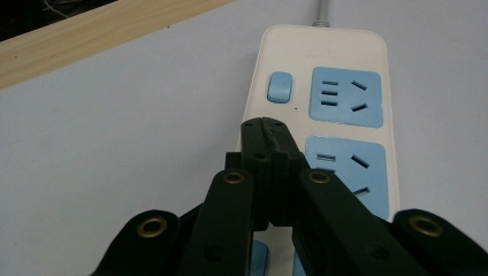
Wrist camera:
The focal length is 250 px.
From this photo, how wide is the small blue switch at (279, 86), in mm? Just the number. 11
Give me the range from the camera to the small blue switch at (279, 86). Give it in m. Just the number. 0.129
